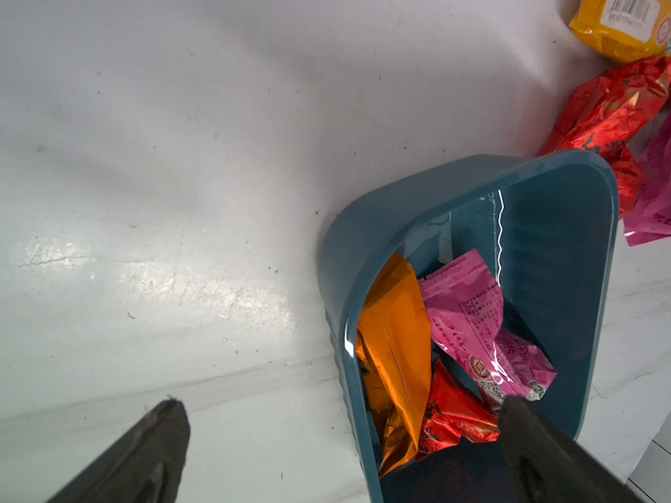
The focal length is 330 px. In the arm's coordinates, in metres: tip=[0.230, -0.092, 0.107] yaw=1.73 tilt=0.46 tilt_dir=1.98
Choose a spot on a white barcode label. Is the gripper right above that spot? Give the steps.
White barcode label: pixel (629, 15)
Spot straight below the gripper: (249, 268)
Gap right in the picture ≈ 0.214 m
Gap up in the picture ≈ 0.115 m
Picture right, in the arm's axes = (cos(yaw), sin(yaw)) = (cos(1.73), sin(1.73)) = (-0.159, 0.987)
Picture up, in the arm's axes = (-sin(yaw), cos(yaw)) = (-0.987, -0.159)
Move = gap right * picture right + gap up * picture up = 0.214 * (-0.159, 0.987) + 0.115 * (-0.987, -0.159) = (-0.148, 0.193) m
Target = tip + move = (0.230, -0.092) + (-0.148, 0.193) = (0.082, 0.101) m
Length of the move = sqrt((-0.148)^2 + 0.193^2) = 0.243 m
Lined up (within 0.02 m)? 0.243 >= 0.02, so no
